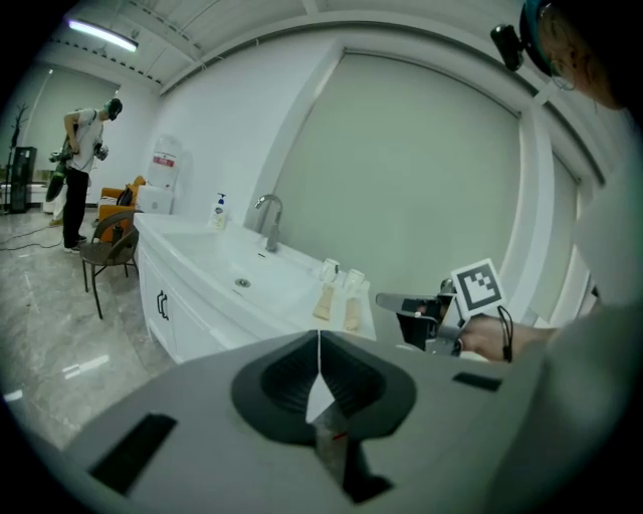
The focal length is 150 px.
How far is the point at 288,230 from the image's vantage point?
91.8cm

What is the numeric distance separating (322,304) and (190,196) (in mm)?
1355

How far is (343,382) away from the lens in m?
0.077

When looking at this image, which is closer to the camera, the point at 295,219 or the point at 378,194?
the point at 378,194

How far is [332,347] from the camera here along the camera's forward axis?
8.8cm

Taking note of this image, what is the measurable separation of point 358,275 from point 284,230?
0.554m

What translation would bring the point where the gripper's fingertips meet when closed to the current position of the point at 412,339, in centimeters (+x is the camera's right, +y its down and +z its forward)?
(14.6, 8.7, 10.4)

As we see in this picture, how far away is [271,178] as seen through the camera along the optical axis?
864 millimetres

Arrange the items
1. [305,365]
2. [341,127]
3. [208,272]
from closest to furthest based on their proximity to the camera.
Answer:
[305,365], [208,272], [341,127]

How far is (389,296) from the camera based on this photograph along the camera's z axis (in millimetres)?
232

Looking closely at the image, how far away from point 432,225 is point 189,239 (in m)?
1.219

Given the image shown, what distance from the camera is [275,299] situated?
0.606m

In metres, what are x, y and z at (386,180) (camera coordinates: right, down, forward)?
(0.363, -0.428, 0.750)

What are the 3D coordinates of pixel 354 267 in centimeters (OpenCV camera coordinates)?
(18.8, 6.0, 84.1)

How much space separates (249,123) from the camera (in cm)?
75.7

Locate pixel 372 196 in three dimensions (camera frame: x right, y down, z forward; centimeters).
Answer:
(28.4, -33.7, 77.9)

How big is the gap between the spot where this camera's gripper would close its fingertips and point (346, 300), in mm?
456

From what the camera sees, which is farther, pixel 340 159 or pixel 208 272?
pixel 340 159

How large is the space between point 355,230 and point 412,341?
0.676m

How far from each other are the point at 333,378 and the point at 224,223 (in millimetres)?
946

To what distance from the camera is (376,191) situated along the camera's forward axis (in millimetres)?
770

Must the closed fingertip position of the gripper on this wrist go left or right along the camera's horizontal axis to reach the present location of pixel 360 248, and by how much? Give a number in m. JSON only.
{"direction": "right", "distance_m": 0.210}

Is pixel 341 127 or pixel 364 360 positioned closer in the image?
pixel 364 360

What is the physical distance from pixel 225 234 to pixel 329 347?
2.813 feet

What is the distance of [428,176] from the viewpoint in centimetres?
68.4

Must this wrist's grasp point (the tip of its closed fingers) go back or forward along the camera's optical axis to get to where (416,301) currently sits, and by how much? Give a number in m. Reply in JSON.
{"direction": "forward", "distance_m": 0.088}

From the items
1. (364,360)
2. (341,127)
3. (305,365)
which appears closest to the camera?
(364,360)
